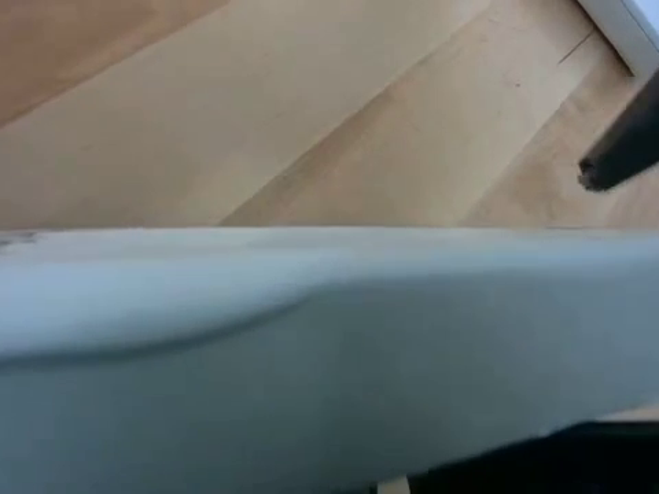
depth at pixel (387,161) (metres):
0.14
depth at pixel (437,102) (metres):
0.15
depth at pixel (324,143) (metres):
0.13
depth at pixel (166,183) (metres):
0.11
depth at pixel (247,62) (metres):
0.12
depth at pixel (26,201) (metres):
0.10
